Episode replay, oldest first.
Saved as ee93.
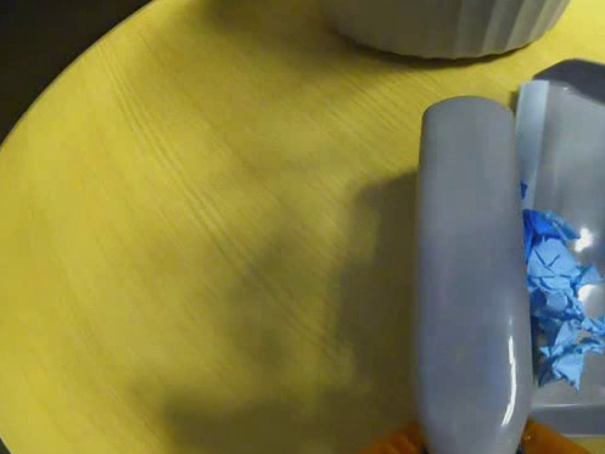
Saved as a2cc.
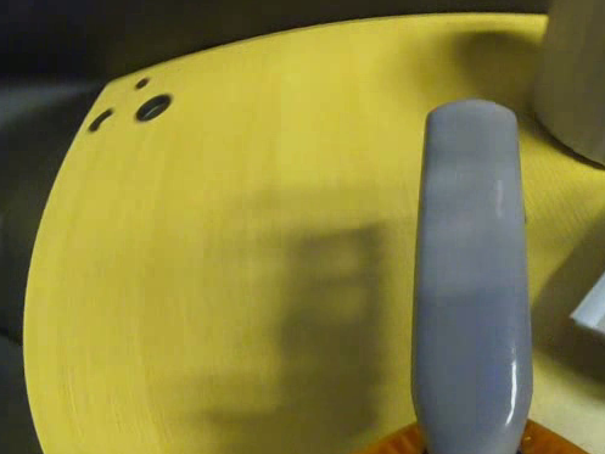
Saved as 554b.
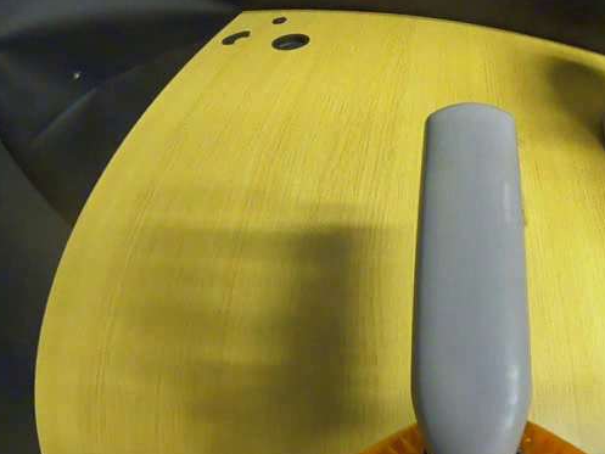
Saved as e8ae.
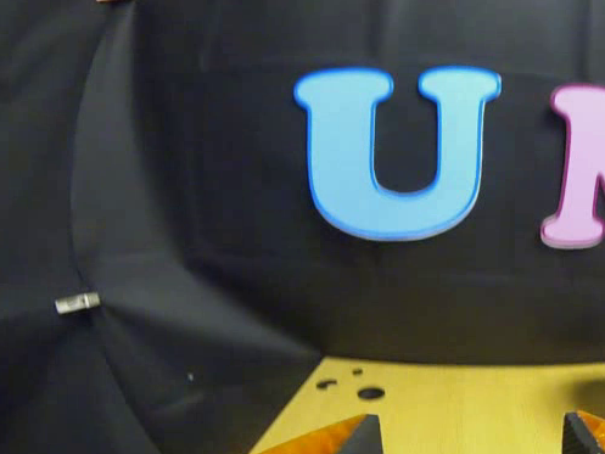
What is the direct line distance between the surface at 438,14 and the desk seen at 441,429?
roughly 82.3 centimeters
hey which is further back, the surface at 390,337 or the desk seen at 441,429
the surface at 390,337
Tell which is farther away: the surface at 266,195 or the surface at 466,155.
the surface at 266,195
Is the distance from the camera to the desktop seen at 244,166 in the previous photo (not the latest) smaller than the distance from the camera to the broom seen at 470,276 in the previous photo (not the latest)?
no
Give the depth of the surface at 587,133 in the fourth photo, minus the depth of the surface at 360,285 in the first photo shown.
32.3 centimeters
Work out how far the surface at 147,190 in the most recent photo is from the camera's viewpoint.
roughly 77.9 centimeters
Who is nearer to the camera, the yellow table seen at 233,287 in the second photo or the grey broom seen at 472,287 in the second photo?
the grey broom
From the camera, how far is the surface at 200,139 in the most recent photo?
roughly 78.2 centimeters
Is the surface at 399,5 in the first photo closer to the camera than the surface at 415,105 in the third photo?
yes
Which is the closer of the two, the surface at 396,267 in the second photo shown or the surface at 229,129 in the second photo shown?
the surface at 396,267 in the second photo shown
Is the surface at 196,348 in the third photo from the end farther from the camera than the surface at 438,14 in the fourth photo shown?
no
